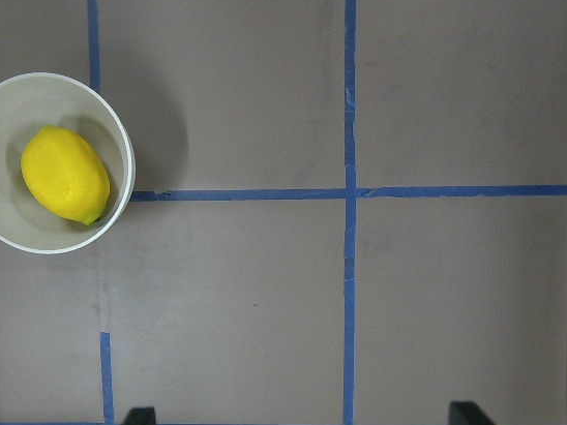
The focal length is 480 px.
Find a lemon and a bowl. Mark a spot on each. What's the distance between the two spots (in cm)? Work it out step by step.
Lemon: at (65, 175), depth ~ 41.2 cm
Bowl: at (28, 101), depth ~ 42.2 cm
Offset in the image plane ~ 7.6 cm
Depth offset = 42.2 - 41.2 = 1.0 cm
Straight-line distance = sqrt(offset in the image plane**2 + depth offset**2) = sqrt(7.6**2 + 1.0**2) = 7.7 cm
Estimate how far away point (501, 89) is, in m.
0.446
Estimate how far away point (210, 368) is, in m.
0.486
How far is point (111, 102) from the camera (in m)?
0.464
